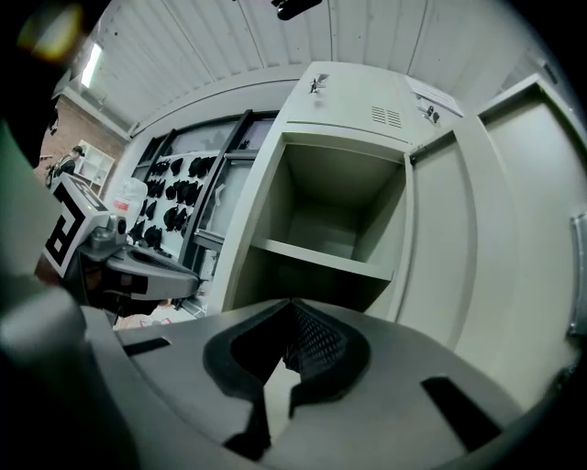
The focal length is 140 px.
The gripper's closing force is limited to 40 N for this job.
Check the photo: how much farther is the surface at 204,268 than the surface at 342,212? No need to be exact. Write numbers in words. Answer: Fifty-four centimetres
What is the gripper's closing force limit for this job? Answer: The closing force limit is 40 N.
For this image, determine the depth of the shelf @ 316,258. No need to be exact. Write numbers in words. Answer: Twenty-three centimetres
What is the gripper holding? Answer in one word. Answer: Nothing
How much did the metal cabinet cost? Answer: The photo can't tell us what the cabinet cost.
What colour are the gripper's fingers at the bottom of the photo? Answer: The gripper's fingers are black.
